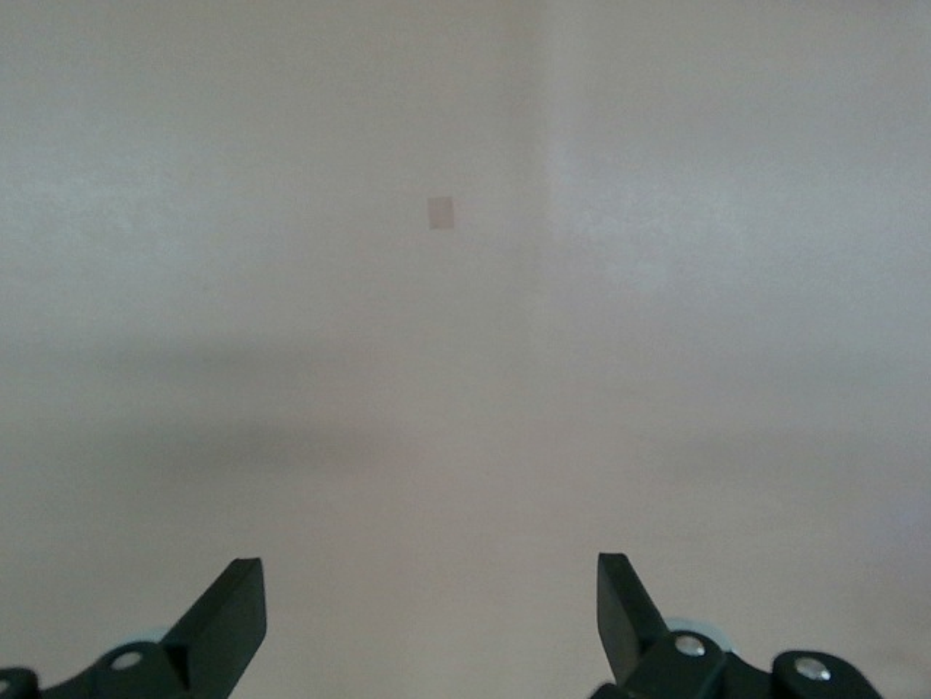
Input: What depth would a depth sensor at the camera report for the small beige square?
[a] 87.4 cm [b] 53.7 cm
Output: [b] 53.7 cm
